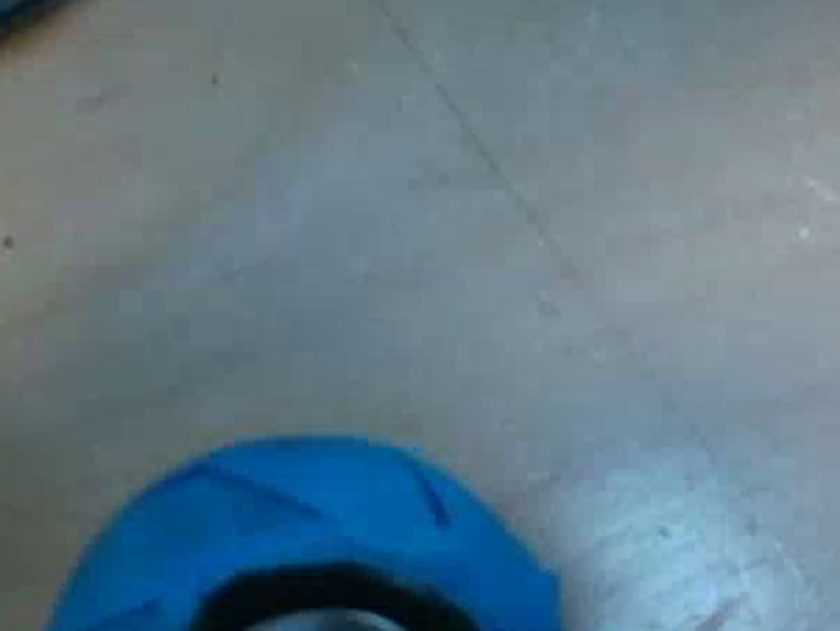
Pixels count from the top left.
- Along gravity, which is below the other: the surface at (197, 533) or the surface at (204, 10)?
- The surface at (204, 10)
